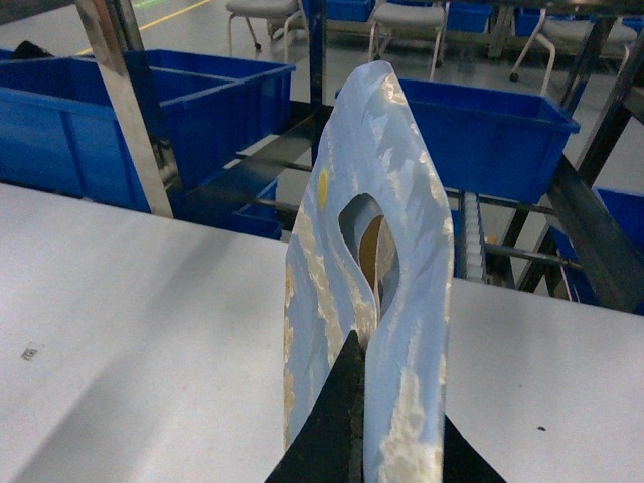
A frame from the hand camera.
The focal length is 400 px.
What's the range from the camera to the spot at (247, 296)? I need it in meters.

Maybe 0.458 meters.

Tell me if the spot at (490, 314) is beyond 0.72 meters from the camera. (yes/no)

No

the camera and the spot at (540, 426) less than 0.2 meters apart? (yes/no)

No

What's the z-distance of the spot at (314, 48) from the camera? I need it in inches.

Close to 41.0 inches.

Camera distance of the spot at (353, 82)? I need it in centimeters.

Depth: 11.2 centimeters.

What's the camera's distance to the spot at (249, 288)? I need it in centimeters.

Depth: 46.7 centimeters.

